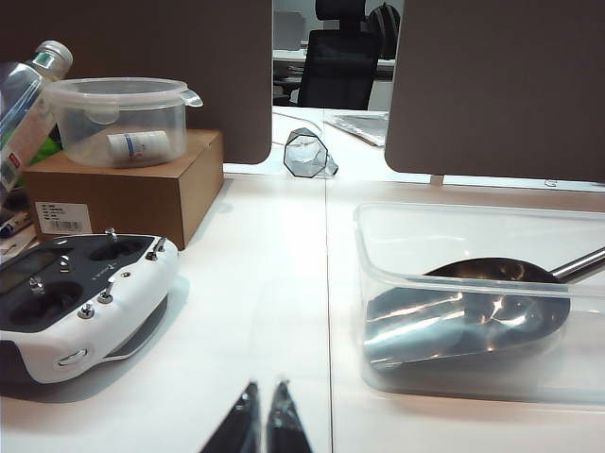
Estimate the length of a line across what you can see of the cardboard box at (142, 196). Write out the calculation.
Physical size ≈ 25.6 cm
Edge pixels: (32, 215), (221, 183)
Apparent size = √((221 - 32)² + (215 - 183)²) = 192 px
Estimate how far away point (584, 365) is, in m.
0.317
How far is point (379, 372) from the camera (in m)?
0.337
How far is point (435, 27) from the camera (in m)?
0.647
